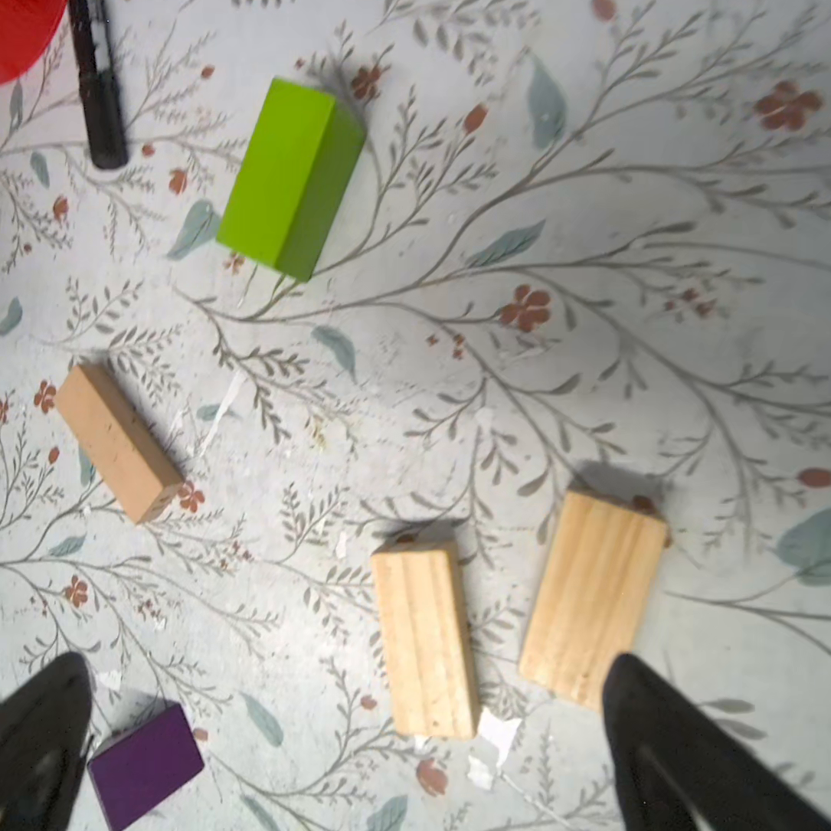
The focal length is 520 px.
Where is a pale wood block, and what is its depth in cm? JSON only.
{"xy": [606, 541], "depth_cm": 15.9}
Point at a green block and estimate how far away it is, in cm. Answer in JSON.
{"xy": [305, 145], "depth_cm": 18.4}
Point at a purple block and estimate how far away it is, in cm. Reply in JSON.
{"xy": [147, 760], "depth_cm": 22.7}
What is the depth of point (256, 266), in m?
0.225
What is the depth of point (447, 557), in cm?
17.8
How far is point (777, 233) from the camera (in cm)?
15.4
